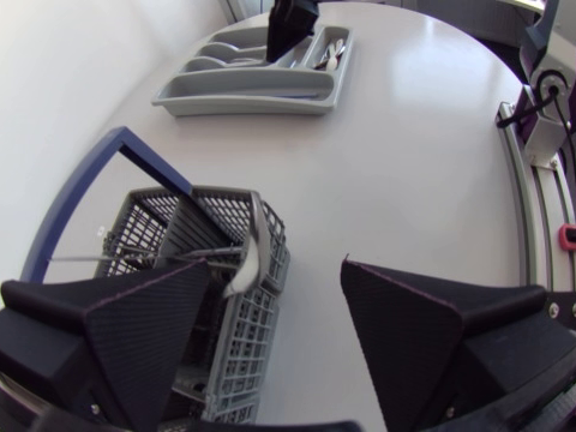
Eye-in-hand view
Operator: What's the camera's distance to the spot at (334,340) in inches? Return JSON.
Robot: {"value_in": 9.7}
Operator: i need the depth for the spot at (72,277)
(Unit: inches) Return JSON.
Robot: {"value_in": 14.4}
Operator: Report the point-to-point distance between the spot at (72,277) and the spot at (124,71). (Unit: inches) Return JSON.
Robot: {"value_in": 23.9}
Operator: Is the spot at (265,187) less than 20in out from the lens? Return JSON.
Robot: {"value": true}
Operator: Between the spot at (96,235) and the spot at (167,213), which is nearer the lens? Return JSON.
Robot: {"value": "spot at (167,213)"}
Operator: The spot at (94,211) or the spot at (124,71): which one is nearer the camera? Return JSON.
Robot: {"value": "spot at (94,211)"}
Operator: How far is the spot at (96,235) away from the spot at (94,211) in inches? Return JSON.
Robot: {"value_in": 2.6}
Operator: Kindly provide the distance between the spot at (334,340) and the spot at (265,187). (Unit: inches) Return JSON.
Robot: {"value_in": 8.1}
